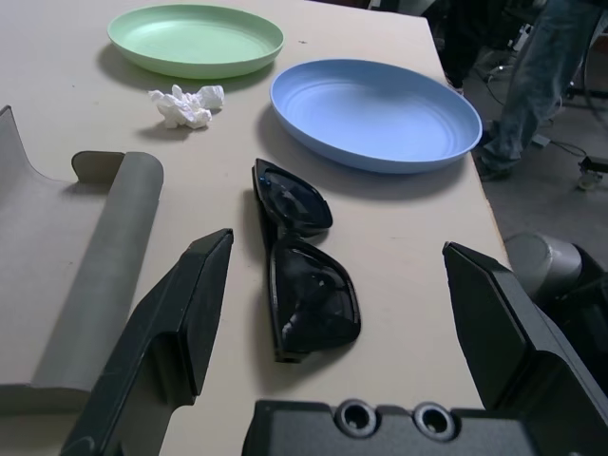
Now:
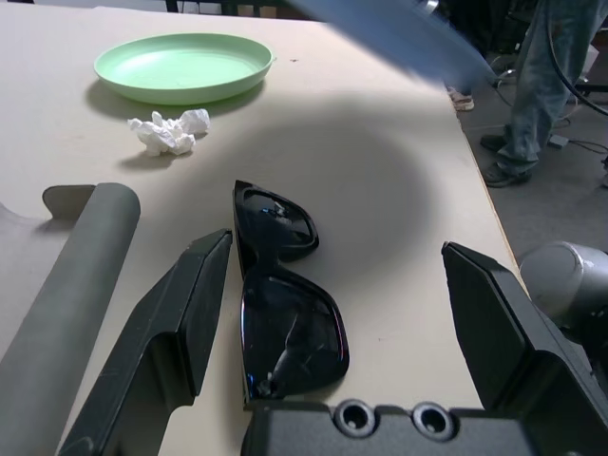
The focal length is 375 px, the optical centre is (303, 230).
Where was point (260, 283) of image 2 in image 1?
[285, 253]
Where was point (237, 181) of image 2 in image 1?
[258, 160]
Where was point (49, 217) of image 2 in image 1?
[76, 180]
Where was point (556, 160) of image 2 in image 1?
[536, 159]
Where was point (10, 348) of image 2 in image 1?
[67, 297]
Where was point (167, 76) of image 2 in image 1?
[180, 48]
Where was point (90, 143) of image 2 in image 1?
[107, 111]
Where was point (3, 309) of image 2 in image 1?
[42, 264]
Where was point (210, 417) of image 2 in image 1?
[241, 367]
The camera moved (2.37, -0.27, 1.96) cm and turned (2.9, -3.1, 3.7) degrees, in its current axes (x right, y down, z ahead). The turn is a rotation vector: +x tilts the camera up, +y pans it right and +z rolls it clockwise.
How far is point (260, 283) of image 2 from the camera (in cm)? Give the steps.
In image 1: (285, 253)
Lens distortion: small
Corrected for the turn = (285, 253) rotated by (-2.9, 3.1, -3.7) degrees = (307, 273)
Shift in x = 307 − 260 = 47 px
Pixels from centre = 307 − 303 = 4 px
Depth = (focal length × move right − pixels from centre × move ahead) ÷ shift = (375 × 2.37 − 4 × 1.96) ÷ 47 = (888.75 − 7.84) ÷ 47 = 880.91 ÷ 47 = 18.7 cm
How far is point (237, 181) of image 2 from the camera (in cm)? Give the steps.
In image 1: (258, 160)
Lens distortion: small
Corrected for the turn = (258, 160) rotated by (-2.9, 3.1, -3.7) degrees = (275, 182)
Shift in x = 275 − 237 = 38 px
Pixels from centre = 275 − 303 = -28 px
Depth = (focal length × move right − pixels from centre × move ahead) ÷ shift = (375 × 2.37 − (-28) × 1.96) ÷ 38 = (888.75 − (-54.88)) ÷ 38 = 943.63 ÷ 38 = 24.8 cm
